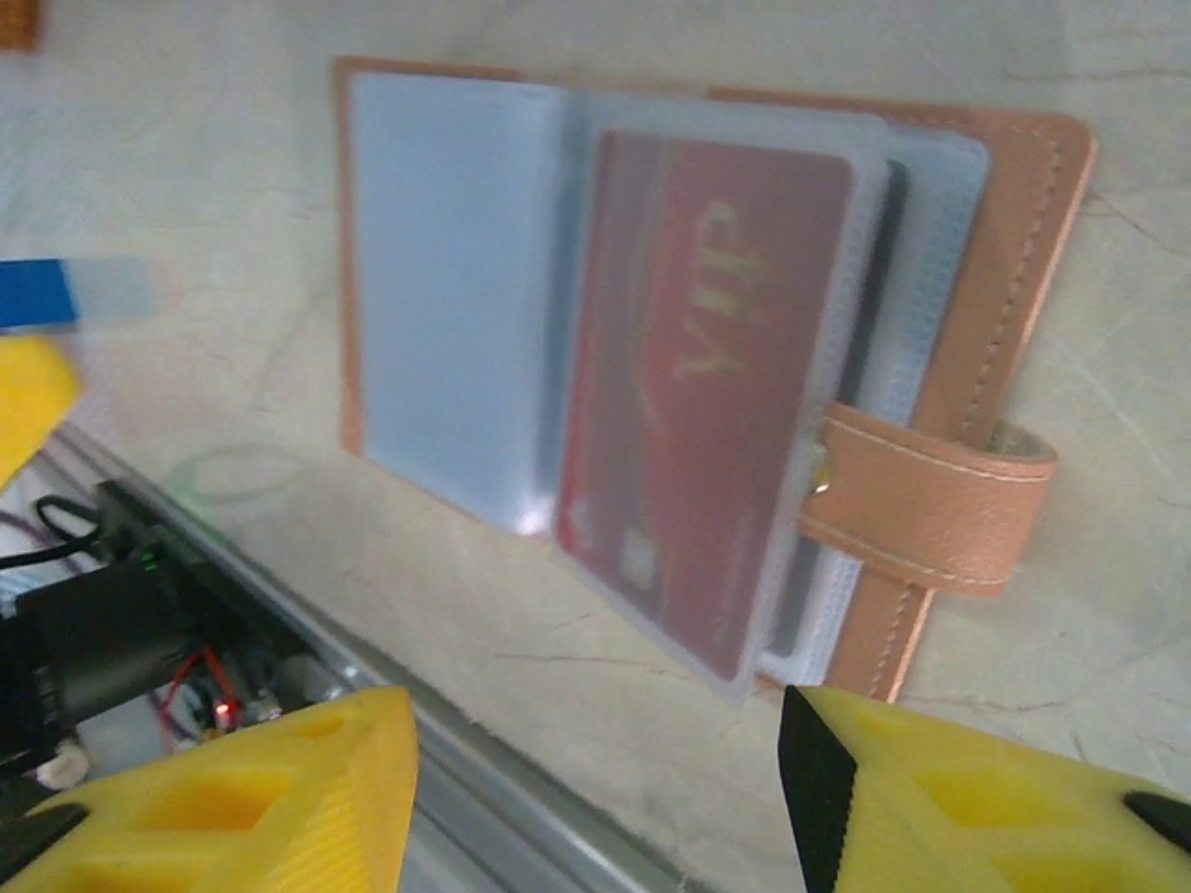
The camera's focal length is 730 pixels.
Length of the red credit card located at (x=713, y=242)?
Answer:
Approximately 0.086 m.
